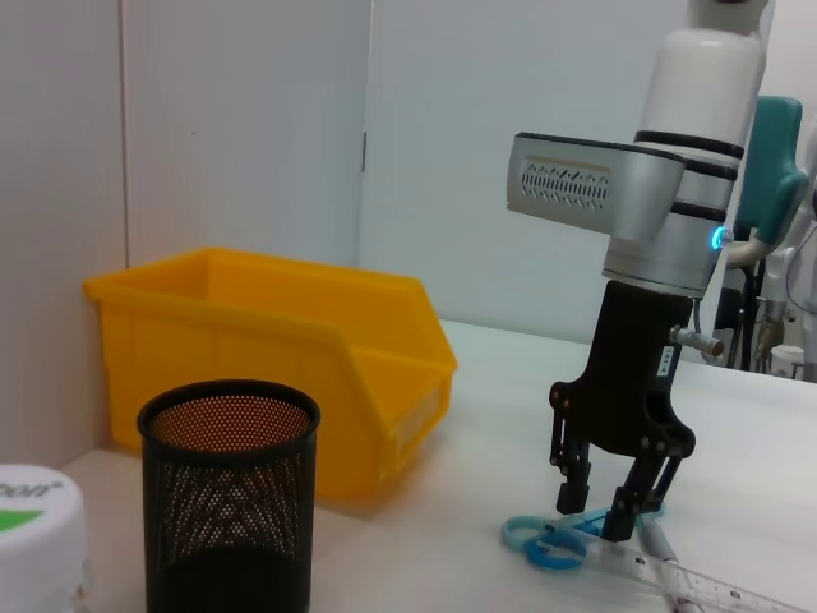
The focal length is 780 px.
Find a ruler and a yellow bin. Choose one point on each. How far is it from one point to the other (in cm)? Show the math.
Ruler: pixel (673, 580), depth ≈ 42.1 cm
Yellow bin: pixel (271, 322), depth ≈ 46.1 cm
Offset across the image ≈ 26.2 cm
Depth offset = 46.1 − 42.1 = 4.0 cm
Total distance = √(offset across the image² + depth offset²) = √(26.2² + 4.0²) = 26.5 cm
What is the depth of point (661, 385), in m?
0.415
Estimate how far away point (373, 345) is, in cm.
58.6
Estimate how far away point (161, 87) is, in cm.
54.6
